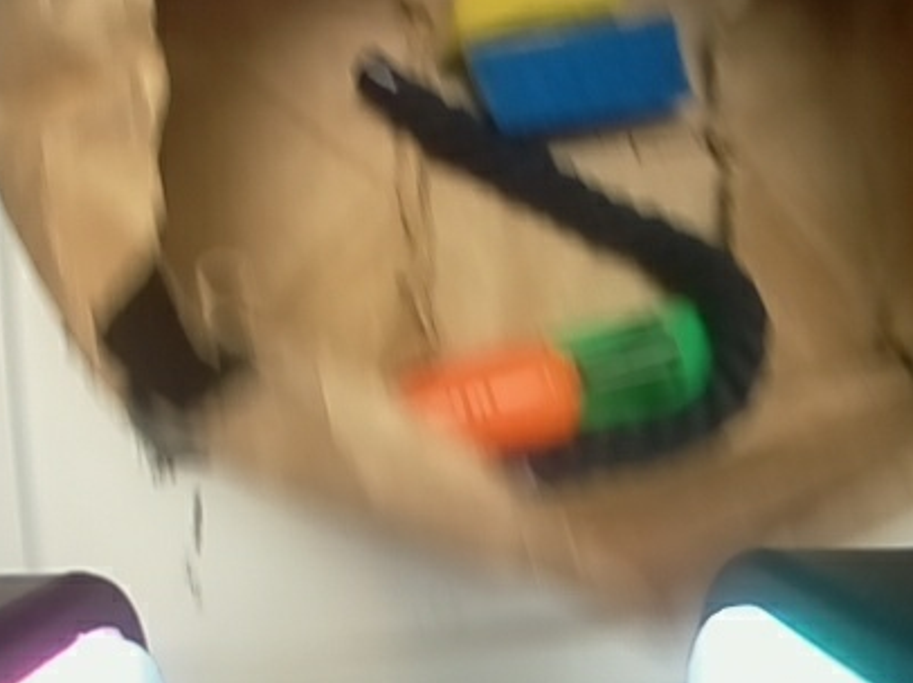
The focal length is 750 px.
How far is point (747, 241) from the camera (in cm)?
24.7
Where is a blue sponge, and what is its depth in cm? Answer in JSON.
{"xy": [579, 79], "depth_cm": 22.8}
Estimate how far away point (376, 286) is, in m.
0.24
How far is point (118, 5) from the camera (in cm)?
14.6
